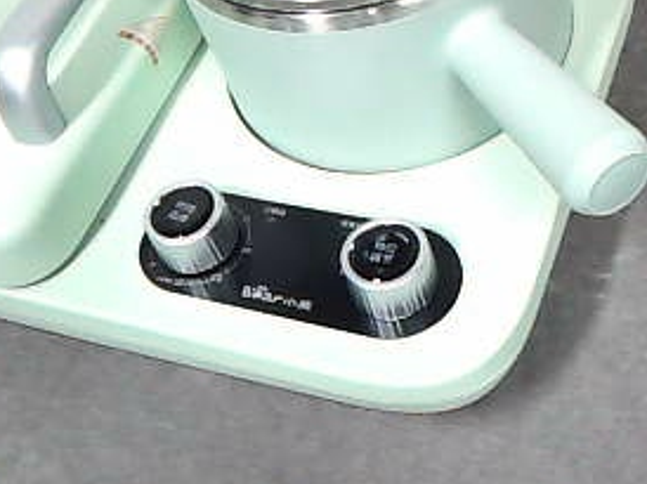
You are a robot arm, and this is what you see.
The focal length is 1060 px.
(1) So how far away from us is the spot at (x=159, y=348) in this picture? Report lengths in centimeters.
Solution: Depth: 42.9 cm.
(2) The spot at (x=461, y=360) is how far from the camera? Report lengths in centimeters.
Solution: That's 37.5 cm.
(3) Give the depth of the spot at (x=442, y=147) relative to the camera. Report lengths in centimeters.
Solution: 41.9 cm, roughly.
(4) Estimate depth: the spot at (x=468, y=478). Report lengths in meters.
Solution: It's roughly 0.404 m from the lens.
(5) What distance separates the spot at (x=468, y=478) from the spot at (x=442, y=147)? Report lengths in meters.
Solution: I'd say 0.128 m.
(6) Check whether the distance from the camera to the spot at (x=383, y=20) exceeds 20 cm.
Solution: Yes
